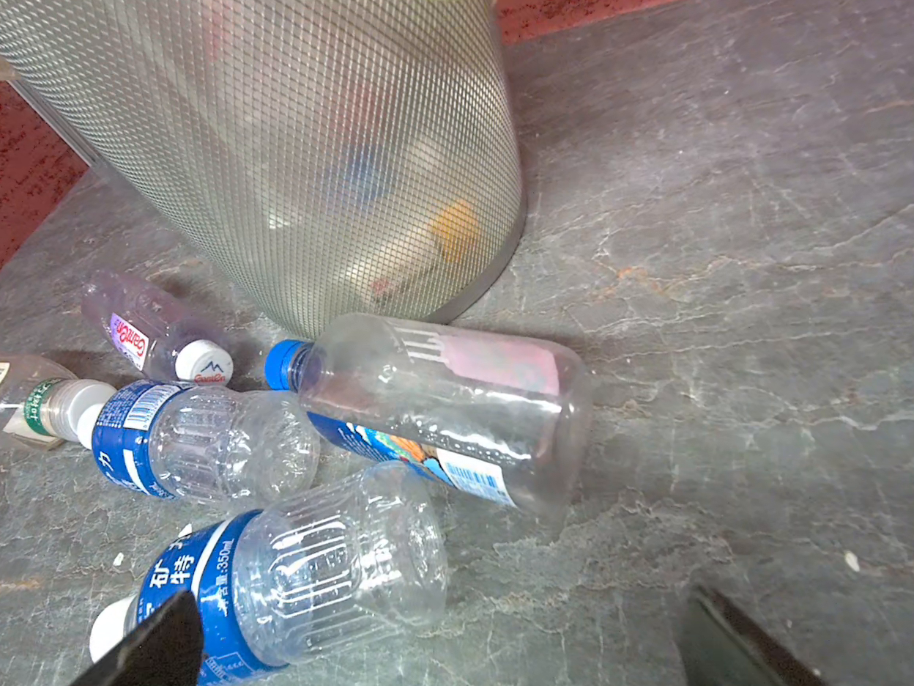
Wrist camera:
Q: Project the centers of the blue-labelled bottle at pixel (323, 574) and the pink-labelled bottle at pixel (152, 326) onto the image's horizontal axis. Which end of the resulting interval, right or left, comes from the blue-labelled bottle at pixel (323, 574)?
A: Right
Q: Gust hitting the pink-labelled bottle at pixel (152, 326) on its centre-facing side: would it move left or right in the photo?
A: Left
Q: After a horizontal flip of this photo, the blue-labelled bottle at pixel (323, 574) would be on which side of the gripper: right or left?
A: Right
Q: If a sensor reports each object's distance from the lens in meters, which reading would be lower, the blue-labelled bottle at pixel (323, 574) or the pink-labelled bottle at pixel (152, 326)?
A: The blue-labelled bottle
